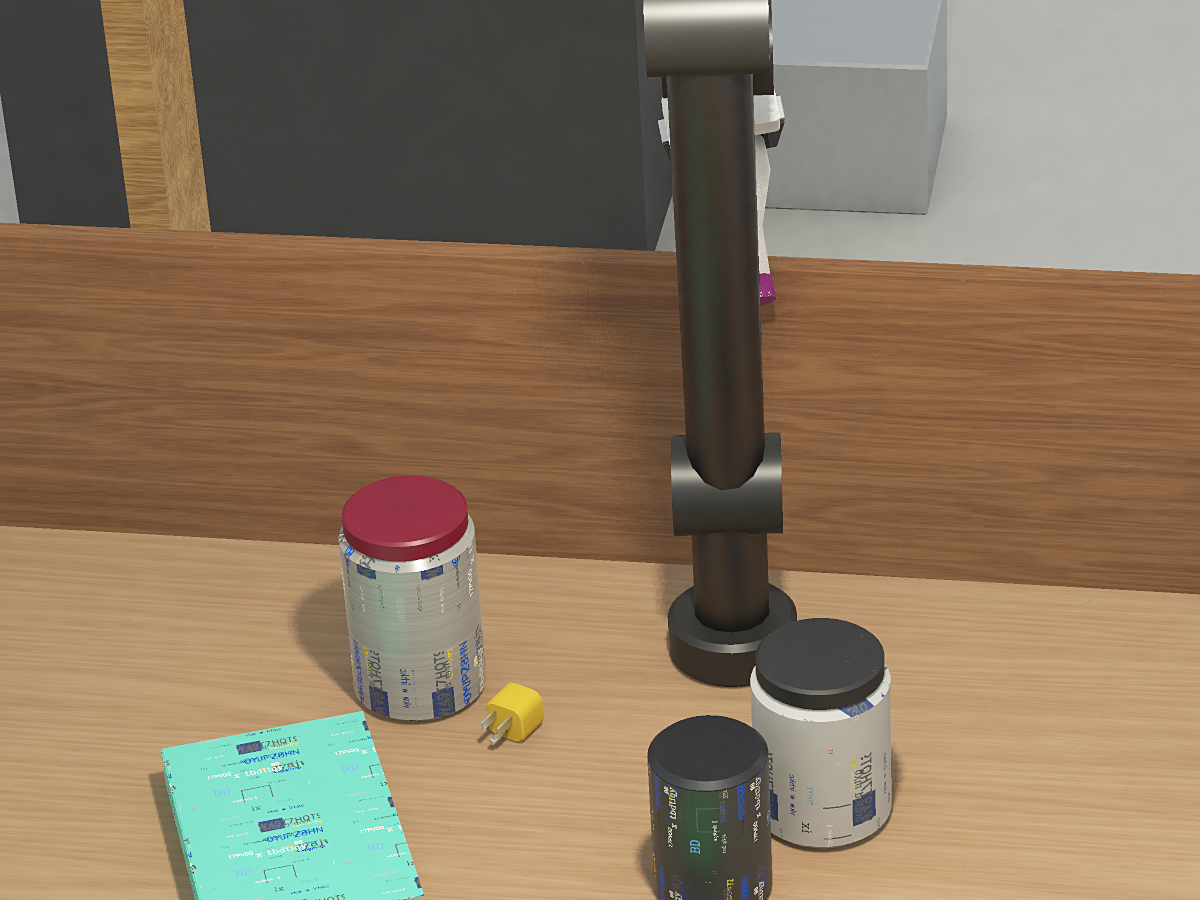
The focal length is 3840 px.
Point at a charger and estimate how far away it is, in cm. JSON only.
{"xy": [513, 713], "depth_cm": 252.2}
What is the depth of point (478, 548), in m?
2.93
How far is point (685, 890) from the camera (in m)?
2.36
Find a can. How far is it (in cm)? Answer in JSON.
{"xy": [710, 811], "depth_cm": 232.2}
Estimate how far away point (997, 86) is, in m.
5.05
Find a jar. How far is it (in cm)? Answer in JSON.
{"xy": [824, 730], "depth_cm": 237.0}
